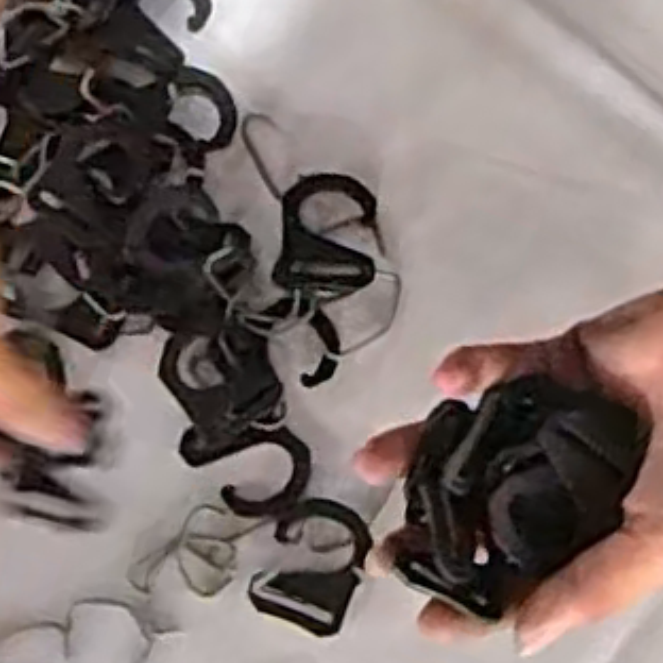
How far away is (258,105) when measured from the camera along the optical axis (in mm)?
481

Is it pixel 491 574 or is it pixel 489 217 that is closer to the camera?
pixel 491 574

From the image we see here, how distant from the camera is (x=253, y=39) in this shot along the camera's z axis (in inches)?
19.24

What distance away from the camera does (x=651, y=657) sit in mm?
419

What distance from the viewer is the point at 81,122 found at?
47.2 cm

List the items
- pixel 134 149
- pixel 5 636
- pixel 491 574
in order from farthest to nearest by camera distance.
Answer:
1. pixel 134 149
2. pixel 5 636
3. pixel 491 574

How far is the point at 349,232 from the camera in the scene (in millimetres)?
463

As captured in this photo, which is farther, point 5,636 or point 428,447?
point 5,636

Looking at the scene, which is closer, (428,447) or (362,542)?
(428,447)

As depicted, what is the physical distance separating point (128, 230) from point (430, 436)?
15.8 centimetres

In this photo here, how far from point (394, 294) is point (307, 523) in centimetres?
8.9

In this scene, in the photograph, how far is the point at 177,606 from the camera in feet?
1.402

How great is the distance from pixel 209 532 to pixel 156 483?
2.6cm

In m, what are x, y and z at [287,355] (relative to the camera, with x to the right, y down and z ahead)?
(-0.016, 0.009, 0.449)

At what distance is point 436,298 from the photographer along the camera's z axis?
0.453m

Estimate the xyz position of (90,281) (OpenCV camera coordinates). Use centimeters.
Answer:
(-8.8, -1.8, 45.8)

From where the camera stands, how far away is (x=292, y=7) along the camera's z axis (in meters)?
0.492

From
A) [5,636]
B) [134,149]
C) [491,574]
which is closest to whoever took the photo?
[491,574]

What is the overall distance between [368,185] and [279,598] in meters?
0.156

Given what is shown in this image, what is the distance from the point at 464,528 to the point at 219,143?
0.192 m

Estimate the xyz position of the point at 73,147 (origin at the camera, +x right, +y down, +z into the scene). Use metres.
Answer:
(-0.096, -0.068, 0.470)

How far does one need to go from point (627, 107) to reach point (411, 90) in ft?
0.266

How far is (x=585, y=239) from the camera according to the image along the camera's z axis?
450mm
